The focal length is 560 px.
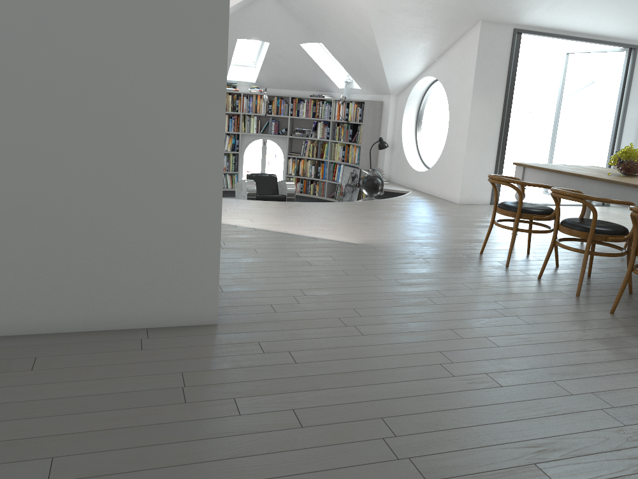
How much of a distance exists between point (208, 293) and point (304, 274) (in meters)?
1.17

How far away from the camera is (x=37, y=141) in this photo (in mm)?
2576

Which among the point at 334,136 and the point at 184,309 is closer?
the point at 184,309

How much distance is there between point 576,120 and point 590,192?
2523 cm

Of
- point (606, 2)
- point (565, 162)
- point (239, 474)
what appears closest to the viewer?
point (239, 474)

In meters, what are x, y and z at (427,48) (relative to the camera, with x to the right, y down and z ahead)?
(1.56, -2.73, 8.03)

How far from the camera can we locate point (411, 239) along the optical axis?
17.9 ft

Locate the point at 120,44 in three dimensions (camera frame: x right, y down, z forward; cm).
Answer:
(-92, -90, 258)

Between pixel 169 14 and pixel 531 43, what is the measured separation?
22031 mm

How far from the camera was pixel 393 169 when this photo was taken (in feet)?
32.2

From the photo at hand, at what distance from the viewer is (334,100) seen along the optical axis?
10499 mm

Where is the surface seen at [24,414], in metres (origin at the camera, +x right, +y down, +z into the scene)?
(-1.08, 0.64, 2.10)

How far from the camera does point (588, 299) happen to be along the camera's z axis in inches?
157

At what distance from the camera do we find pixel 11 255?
2657 millimetres

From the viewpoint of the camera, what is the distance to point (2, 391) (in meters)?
2.24

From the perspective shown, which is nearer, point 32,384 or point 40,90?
point 32,384

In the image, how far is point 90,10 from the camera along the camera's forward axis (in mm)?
2513

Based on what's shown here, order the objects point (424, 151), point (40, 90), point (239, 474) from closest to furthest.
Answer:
1. point (239, 474)
2. point (40, 90)
3. point (424, 151)

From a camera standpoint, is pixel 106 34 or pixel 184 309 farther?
pixel 184 309

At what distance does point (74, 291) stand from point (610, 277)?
4.00 metres

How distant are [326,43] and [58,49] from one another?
7245 millimetres

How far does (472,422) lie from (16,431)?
1.69 meters

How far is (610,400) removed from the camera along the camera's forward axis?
8.31ft
